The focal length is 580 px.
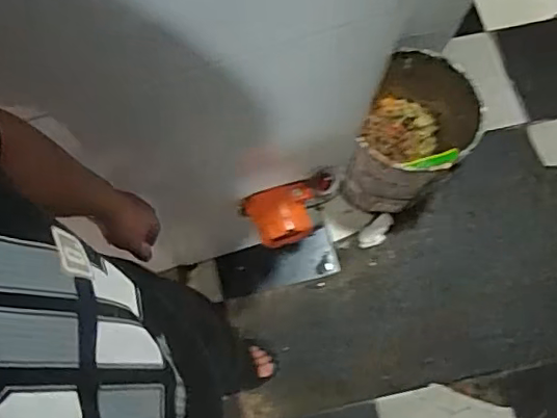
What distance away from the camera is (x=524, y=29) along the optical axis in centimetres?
171.1

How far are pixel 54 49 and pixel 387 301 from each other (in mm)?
1004

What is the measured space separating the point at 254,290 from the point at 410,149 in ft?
1.73

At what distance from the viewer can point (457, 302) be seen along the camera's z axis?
1.38 metres

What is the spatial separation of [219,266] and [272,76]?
799mm

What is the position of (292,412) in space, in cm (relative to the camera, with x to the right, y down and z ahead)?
(3.2, 47.4, 135.0)

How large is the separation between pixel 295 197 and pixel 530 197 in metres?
0.77

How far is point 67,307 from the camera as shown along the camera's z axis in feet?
0.99

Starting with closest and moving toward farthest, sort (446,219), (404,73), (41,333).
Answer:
(41,333)
(404,73)
(446,219)

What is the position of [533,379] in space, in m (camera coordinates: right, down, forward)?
(0.544, 0.363, 1.268)

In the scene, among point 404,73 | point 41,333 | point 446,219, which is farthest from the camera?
point 446,219

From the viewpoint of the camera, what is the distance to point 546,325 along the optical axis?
1304 millimetres

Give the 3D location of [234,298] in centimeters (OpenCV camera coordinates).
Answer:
(-10.9, 22.1, 141.7)

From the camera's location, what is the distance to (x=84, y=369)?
30.4 cm

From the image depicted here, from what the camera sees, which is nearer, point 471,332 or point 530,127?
point 471,332

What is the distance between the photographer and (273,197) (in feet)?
3.45

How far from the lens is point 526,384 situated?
4.172 ft

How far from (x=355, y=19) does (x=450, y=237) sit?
95.3 cm

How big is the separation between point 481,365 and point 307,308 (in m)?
0.41

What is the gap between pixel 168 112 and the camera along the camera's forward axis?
0.78 m

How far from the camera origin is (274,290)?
1437 mm

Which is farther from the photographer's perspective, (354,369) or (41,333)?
(354,369)

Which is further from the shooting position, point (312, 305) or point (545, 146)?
point (545, 146)
